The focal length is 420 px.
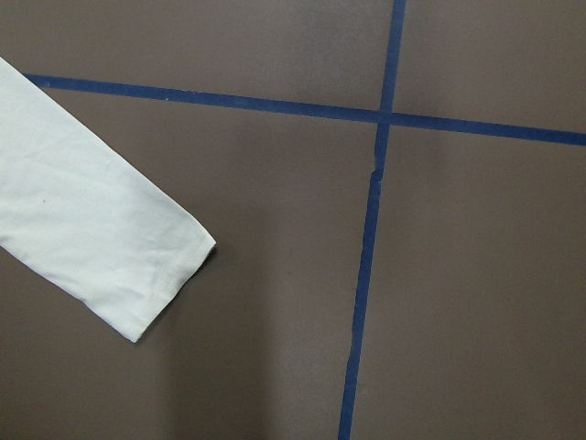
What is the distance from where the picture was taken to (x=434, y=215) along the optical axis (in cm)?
35.3

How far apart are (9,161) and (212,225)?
0.610ft

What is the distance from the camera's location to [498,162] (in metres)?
0.348

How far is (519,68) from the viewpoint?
1.130ft

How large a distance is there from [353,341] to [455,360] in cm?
8.7

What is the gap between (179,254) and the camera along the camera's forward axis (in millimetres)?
360

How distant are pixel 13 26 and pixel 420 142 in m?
0.363

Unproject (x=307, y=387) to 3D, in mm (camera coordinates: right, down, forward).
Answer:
(11, 144, 362)

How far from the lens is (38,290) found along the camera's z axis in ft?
1.227

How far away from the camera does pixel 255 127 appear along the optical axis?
0.357 meters

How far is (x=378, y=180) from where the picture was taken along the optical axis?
354mm

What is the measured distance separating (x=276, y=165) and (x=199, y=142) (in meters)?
0.069

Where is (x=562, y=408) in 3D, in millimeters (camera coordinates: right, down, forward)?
(226, 160, 354)

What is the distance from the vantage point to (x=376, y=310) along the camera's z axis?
359mm

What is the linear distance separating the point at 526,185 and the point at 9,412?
0.488 metres

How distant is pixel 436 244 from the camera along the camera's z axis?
0.354m

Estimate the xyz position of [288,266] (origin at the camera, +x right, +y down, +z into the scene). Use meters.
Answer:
(-0.005, 0.041, 0.361)

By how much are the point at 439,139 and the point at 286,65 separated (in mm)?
141
